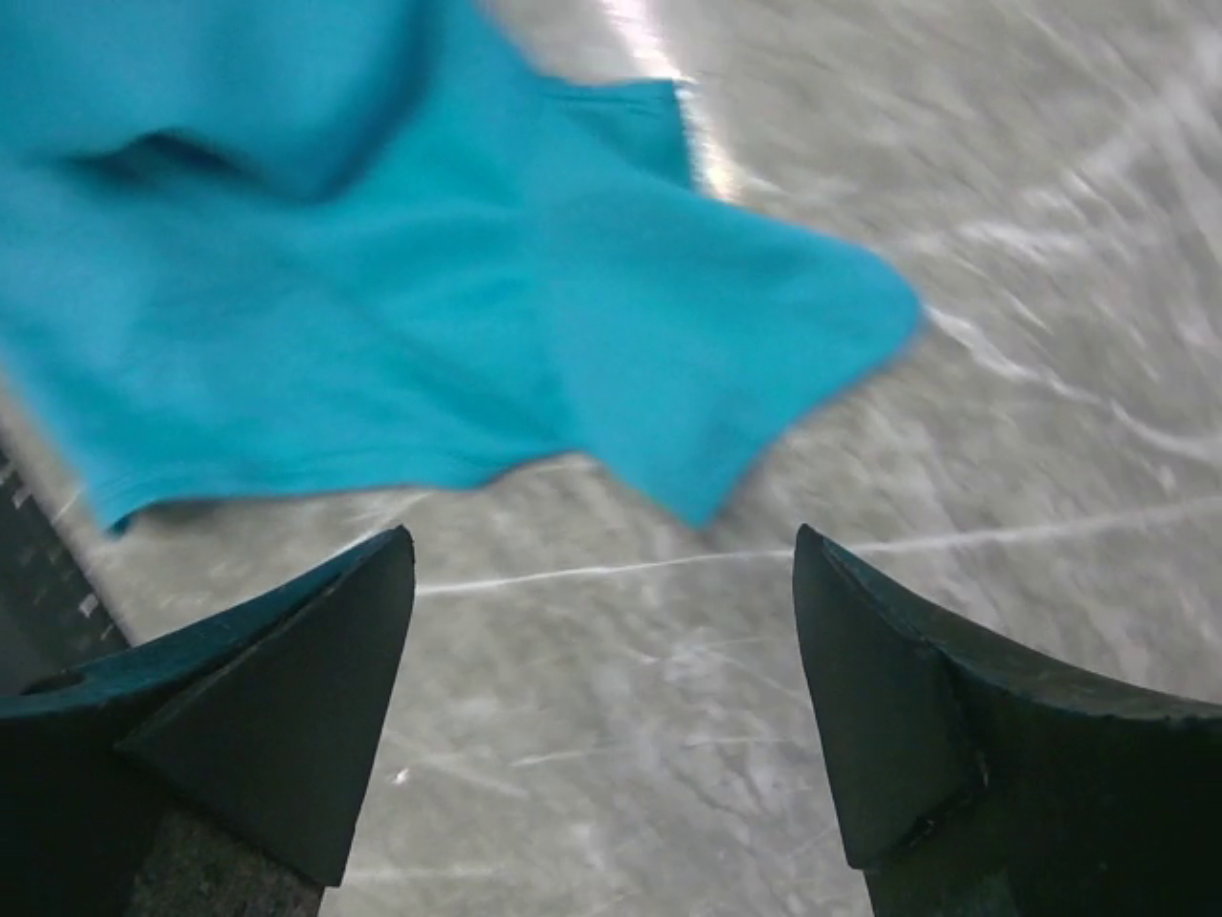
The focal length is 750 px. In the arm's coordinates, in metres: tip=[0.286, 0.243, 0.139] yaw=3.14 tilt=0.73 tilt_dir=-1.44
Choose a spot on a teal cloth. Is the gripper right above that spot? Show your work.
Teal cloth: at (325, 247)
Where the gripper would land: (651, 460)
Gap right in the picture: about -0.114 m
Gap up in the picture: about 0.074 m
Picture right, in the arm's axes = (cos(yaw), sin(yaw)) = (cos(3.14), sin(3.14)) = (-1.000, 0.002)
Picture up, in the arm's axes = (-sin(yaw), cos(yaw)) = (-0.002, -1.000)
Move = gap right * picture right + gap up * picture up = -0.114 * (-1.000, 0.002) + 0.074 * (-0.002, -1.000) = (0.114, -0.074) m
New position = tip + move = (0.286, 0.243) + (0.114, -0.074) = (0.400, 0.169) m
Length of the move = sqrt(0.114^2 + (-0.074)^2) = 0.136 m
Lined up (within 0.02 m)? 0.136 >= 0.02, so no
